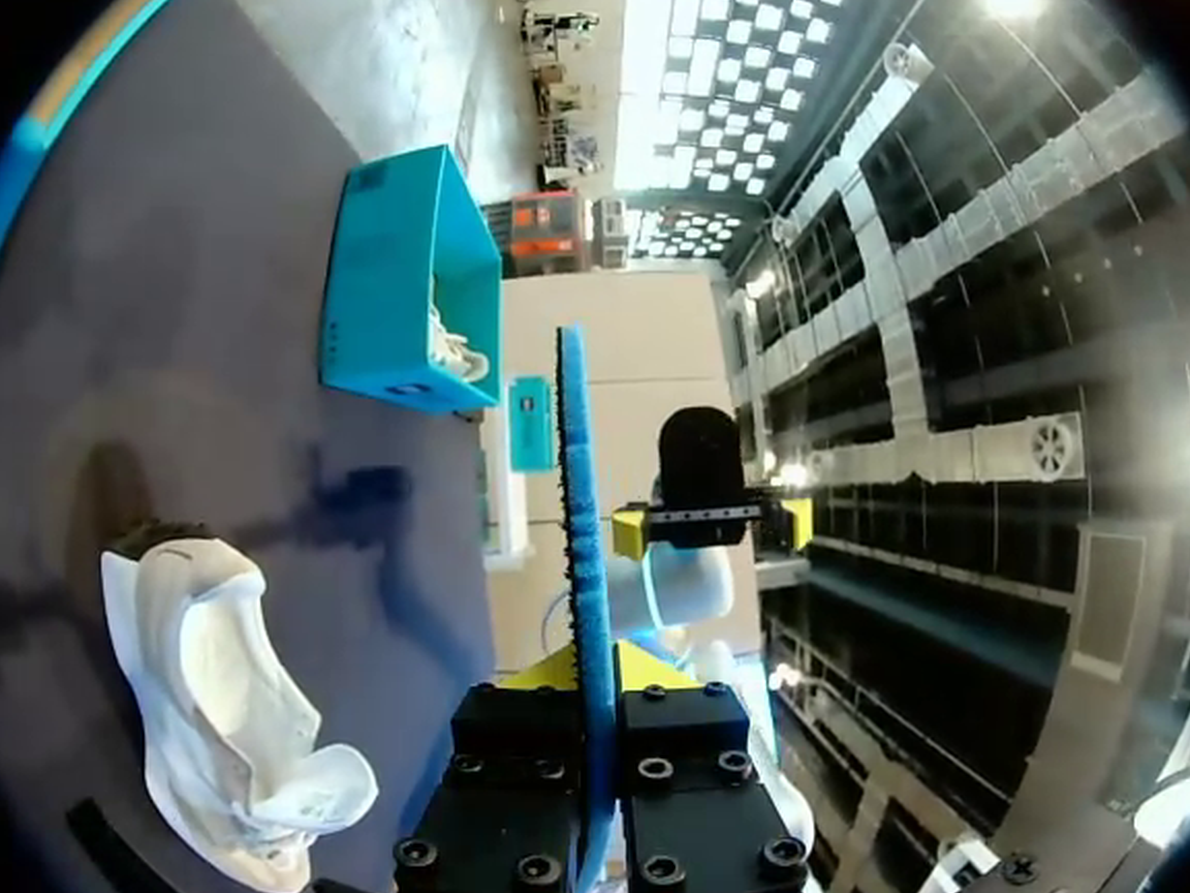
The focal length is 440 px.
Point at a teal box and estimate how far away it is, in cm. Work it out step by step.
Position in the image: (531, 393)
Edge pixels: (528, 376), (532, 471)
Span in pixels = √((532 - 528)² + (471 - 376)²) = 95 px
Real span ≈ 40.6 cm
Distance from the camera = focal length × real span / span in pixels = 440 × 40.6 / 95 = 188.0 cm
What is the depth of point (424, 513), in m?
0.712
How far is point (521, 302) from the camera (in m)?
2.625
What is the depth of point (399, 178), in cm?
39.4
